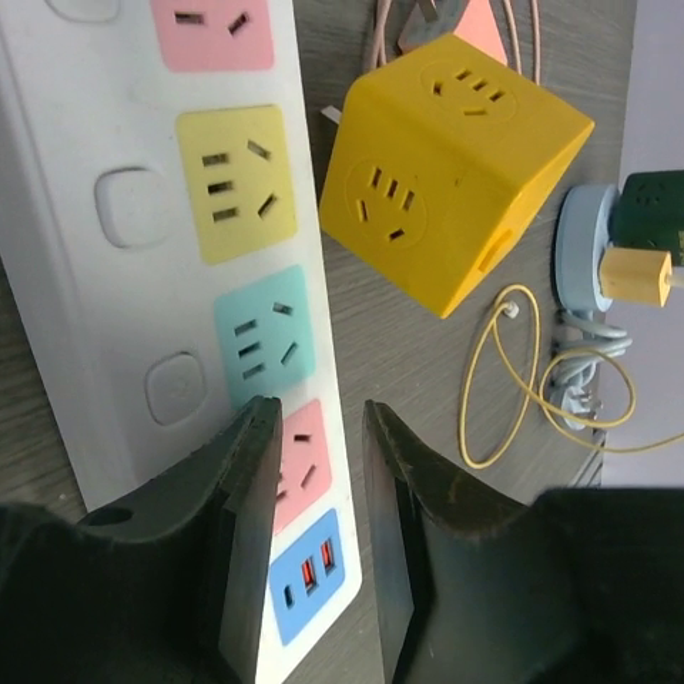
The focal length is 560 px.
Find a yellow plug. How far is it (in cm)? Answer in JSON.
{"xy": [636, 277], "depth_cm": 40.4}
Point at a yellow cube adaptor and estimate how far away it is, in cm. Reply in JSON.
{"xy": [452, 148], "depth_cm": 15.2}
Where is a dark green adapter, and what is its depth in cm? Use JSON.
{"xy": [664, 210], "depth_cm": 40.3}
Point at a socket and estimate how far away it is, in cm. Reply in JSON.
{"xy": [234, 148], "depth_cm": 13.2}
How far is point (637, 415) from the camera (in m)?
0.67
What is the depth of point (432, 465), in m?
0.10
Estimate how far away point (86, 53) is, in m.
0.10
